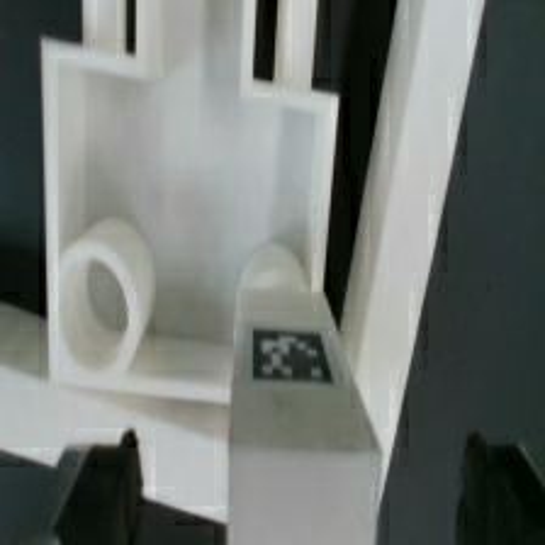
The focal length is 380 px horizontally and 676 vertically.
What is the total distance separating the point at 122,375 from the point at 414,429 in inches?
5.40

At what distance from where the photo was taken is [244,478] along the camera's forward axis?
74mm

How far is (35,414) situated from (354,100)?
14.7 cm

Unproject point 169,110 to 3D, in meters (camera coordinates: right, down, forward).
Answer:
(-0.045, -0.037, 0.162)

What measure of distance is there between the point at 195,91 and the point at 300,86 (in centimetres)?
4.7

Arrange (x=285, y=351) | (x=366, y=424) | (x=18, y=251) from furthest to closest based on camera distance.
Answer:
1. (x=18, y=251)
2. (x=285, y=351)
3. (x=366, y=424)

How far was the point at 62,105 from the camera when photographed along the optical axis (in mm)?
139

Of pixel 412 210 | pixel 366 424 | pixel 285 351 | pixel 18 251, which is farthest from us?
pixel 18 251

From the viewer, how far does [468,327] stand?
0.612 feet

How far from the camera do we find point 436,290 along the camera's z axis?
183 millimetres

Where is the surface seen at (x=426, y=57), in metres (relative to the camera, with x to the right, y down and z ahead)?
(0.053, -0.042, 0.137)

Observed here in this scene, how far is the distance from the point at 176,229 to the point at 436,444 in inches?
5.52

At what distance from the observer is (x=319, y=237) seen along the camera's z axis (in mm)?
142

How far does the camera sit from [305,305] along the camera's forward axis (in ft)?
0.422

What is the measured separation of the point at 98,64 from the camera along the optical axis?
13.3cm

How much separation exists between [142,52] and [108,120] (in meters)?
0.037

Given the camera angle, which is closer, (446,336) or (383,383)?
(383,383)

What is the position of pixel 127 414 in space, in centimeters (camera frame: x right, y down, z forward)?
(-5.8, 3.2, 15.1)

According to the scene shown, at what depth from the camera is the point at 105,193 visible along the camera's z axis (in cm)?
16.4

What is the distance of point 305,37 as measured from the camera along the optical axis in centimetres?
14.2

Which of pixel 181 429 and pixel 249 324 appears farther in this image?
pixel 181 429

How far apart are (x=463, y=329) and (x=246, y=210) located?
0.109 metres
